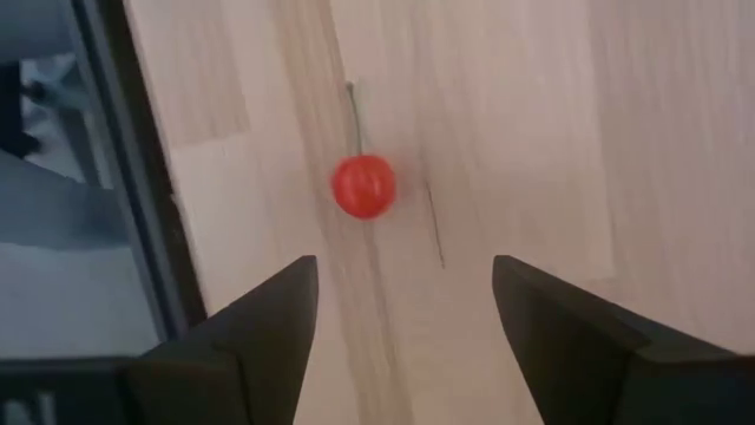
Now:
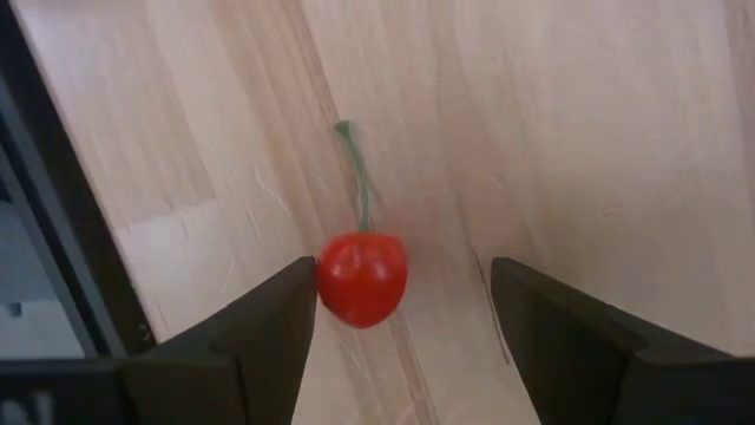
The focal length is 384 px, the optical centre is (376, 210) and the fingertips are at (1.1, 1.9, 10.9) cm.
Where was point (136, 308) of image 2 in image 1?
[176, 214]
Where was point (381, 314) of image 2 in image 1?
[376, 210]
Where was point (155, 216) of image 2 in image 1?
[202, 141]
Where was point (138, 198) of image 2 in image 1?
[190, 120]
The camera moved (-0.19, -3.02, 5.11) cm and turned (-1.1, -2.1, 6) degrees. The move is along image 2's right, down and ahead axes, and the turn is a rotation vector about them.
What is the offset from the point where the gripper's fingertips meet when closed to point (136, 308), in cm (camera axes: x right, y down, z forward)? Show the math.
In image 1: (176, 214)
Lens distortion: small
Without the rotation = (176, 214) rotated by (1.1, 2.1, -6) degrees = (195, 226)
Disparity in y = 226 - 308 = -82 px
Pixels from centre = 226 - 210 = 16 px
Depth = (focal length · move down - pixels from centre · move ahead) / disparity = (384 · (-3.02) - 16 · 5.11) / (-82) = (-1159.68 - 81.76) / (-82) = -1241.44 / (-82) = 15.1 cm
Right of the camera = (x - centre x) · depth / focal length = (136 - 376) · 15.1 / 384 = -9.4 cm
Down from the camera = (y - centre y) · depth / focal length = (308 - 210) · 15.1 / 384 = 3.9 cm
From the fingertips = (right, down, depth) - fingertips = (-9.4, 3.9, 15.1) - (1.1, 1.9, 10.9) = (-10.5, 2.0, 4.2) cm
Between the fingers? no
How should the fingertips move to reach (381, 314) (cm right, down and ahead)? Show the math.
In image 1: (376, 210)
Lens distortion: small
Without the rotation = (376, 210) rotated by (1.1, 2.1, -6) degrees = (390, 202)
Disparity in y = 202 - 314 = -112 px
Pixels from centre = 202 - 210 = -8 px
Depth = (focal length · move down - pixels from centre · move ahead) / disparity = (384 · (-3.02) - (-8) · 5.11) / (-112) = (-1159.68 - (-40.88)) / (-112) = -1118.8 / (-112) = 10.0 cm
Right of the camera = (x - centre x) · depth / focal length = (381 - 376) · 10.0 / 384 = 0.1 cm
Down from the camera = (y - centre y) · depth / focal length = (314 - 210) · 10.0 / 384 = 2.7 cm
From the fingertips = (right, down, depth) - fingertips = (0.1, 2.7, 10.0) - (1.1, 1.9, 10.9) = (-1.0, 0.8, -0.9) cm
Between the fingers? yes
